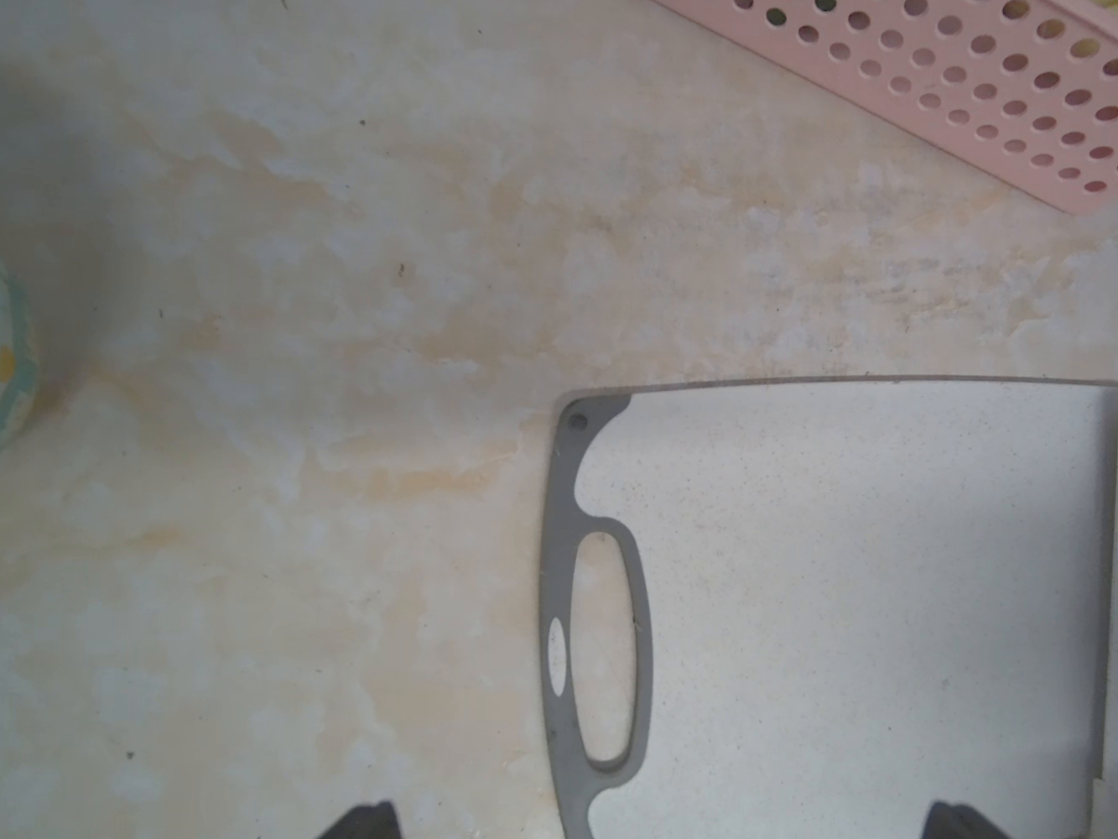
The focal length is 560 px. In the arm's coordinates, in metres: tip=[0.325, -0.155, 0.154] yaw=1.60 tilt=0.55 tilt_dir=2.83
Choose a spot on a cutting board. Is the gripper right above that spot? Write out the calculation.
Cutting board: pixel (862, 537)
Going straight down, the gripper lands at: (567, 636)
Offset right in the picture ~ 0.130 m
Offset up in the picture ~ 0.036 m
Picture right, in the arm's axes = (cos(yaw), sin(yaw)) = (cos(1.60), sin(1.60)) = (-0.029, 1.000)
Picture up, in the arm's axes = (-sin(yaw), cos(yaw)) = (-1.000, -0.029)
Move = offset right * picture right + offset up * picture up = 0.130 * (-0.029, 1.000) + 0.036 * (-1.000, -0.029) = (-0.040, 0.129) m
Goal = tip + move = (0.325, -0.155) + (-0.040, 0.129) = (0.285, -0.026) m
Length of the move = sqrt((-0.040)**2 + 0.129**2) = 0.135 m
Lined up (within 0.02 m)? 0.135 >= 0.02, so no
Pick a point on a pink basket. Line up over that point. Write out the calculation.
Pink basket: pixel (1080, 106)
Going straight down, the gripper lands at: (567, 636)
Offset right in the picture ~ 0.190 m
Offset up in the picture ~ 0.192 m
Picture right, in the arm's axes = (cos(yaw), sin(yaw)) = (cos(1.60), sin(1.60)) = (-0.029, 1.000)
Picture up, in the arm's axes = (-sin(yaw), cos(yaw)) = (-1.000, -0.029)
Move = offset right * picture right + offset up * picture up = 0.190 * (-0.029, 1.000) + 0.192 * (-1.000, -0.029) = (-0.198, 0.184) m
Goal = tip + move = (0.325, -0.155) + (-0.198, 0.184) = (0.127, 0.029) m
Length of the move = sqrt((-0.198)**2 + 0.184**2) = 0.270 m
Lined up before moving (within 0.02 m)? 0.270 >= 0.02, so no
